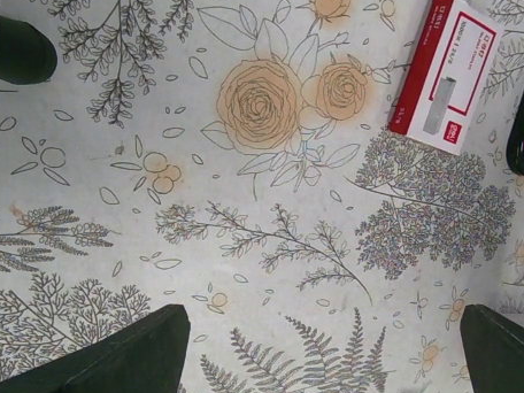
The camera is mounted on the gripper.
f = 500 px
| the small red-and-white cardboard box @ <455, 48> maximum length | 6.6 cm |
